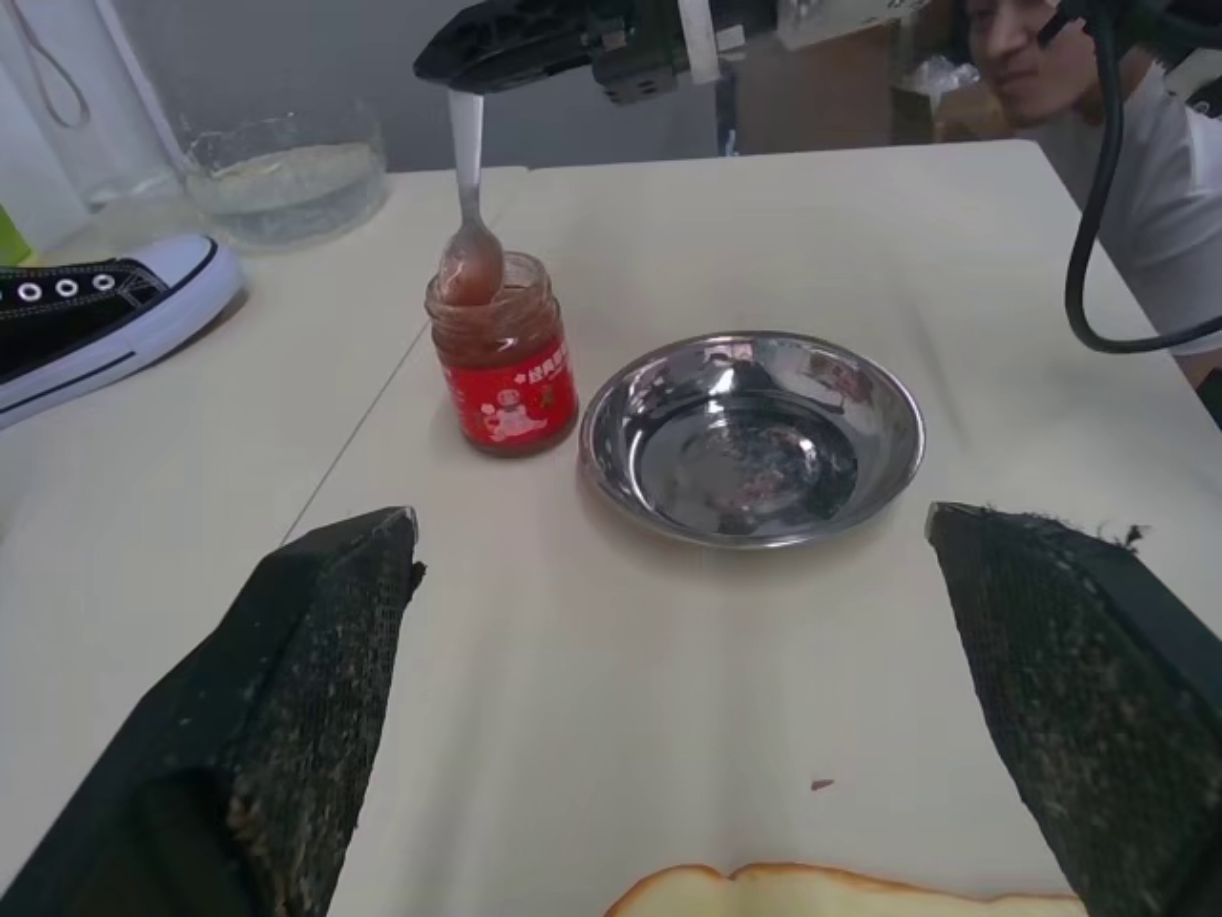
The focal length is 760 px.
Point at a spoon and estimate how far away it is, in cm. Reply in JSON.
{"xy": [472, 258], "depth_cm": 30.3}
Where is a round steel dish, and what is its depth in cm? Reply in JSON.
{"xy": [739, 438], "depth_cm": 33.8}
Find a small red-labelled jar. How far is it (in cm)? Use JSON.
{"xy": [503, 352], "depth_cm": 31.5}
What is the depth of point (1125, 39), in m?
0.242
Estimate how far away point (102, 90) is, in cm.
58.4
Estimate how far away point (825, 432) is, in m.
0.332
